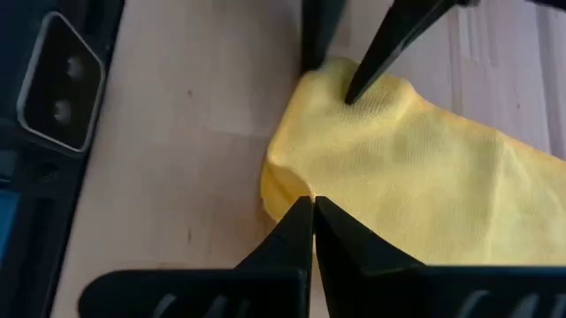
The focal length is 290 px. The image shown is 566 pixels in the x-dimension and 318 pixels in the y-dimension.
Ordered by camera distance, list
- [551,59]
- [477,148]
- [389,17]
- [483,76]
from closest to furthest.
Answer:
[389,17] → [477,148] → [483,76] → [551,59]

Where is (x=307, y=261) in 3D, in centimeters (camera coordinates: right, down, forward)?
(0.4, 2.2, 6.1)

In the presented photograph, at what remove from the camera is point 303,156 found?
0.16 meters

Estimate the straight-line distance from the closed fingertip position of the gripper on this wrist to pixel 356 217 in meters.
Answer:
0.07

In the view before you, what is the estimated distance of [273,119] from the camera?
0.16 m

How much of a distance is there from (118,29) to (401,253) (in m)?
0.17

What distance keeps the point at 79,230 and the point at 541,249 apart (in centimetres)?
28.4

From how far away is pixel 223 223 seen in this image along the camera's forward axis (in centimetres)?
14.6

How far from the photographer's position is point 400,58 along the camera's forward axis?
0.20 metres

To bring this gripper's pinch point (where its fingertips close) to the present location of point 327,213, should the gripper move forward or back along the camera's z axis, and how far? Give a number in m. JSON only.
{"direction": "back", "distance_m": 0.021}

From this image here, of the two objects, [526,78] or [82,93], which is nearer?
[82,93]

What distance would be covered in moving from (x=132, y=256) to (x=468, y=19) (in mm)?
285

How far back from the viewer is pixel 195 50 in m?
0.16

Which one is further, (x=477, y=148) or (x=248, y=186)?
(x=477, y=148)

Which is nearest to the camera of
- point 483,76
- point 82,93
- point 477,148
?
point 82,93

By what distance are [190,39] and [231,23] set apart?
2.6 centimetres

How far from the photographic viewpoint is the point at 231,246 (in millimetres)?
146

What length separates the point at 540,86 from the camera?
239mm

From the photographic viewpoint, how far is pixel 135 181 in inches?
5.45

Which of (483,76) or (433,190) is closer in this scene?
(433,190)

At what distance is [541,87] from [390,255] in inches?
10.74

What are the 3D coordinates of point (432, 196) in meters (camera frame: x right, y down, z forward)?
(0.092, 0.023, 0.181)

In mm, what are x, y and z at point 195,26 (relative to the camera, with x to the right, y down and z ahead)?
(-52, -75, 161)

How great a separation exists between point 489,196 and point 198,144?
0.19m

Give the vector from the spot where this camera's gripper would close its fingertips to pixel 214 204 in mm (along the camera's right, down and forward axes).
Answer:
(-48, 5, 38)

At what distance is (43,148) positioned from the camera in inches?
4.70

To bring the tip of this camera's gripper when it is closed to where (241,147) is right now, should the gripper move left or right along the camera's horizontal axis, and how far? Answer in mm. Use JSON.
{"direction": "left", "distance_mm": 35}
